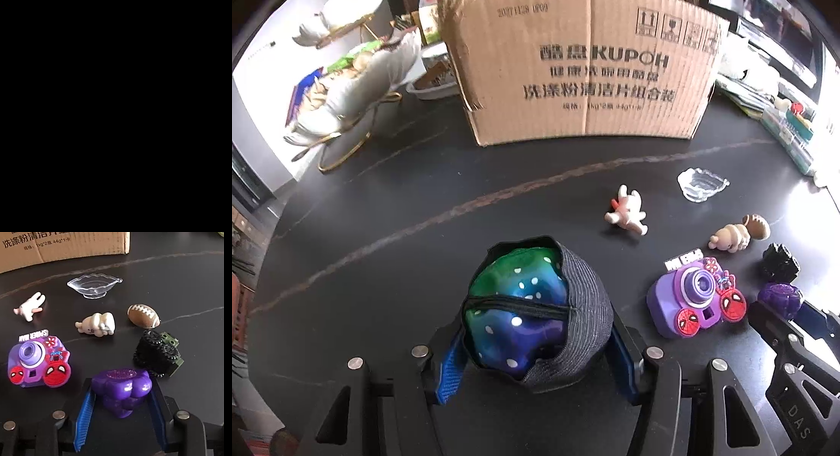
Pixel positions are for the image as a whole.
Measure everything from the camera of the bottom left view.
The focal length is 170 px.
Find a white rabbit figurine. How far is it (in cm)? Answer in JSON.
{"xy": [30, 307], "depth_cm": 16.7}
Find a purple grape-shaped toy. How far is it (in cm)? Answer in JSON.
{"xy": [122, 389], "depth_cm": 9.3}
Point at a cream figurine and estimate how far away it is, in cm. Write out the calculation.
Position in the image: (97, 325)
Endpoints: (93, 314), (97, 337)
Apparent span = sqrt((97 - 93)^2 + (337 - 314)^2) = 23 px
Actual span ≈ 2.1 cm
Distance from the camera = focal length * actual span / apparent span = 170 * 2.1 / 23 = 15.5 cm
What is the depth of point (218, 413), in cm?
11.6
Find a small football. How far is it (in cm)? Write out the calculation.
Position in the image: (143, 315)
Endpoints: (128, 309), (159, 323)
Apparent span = sqrt((159 - 128)^2 + (323 - 309)^2) = 34 px
Actual span ≈ 3.2 cm
Distance from the camera = focal length * actual span / apparent span = 170 * 3.2 / 34 = 16.0 cm
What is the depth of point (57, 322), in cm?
16.9
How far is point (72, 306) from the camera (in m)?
0.179
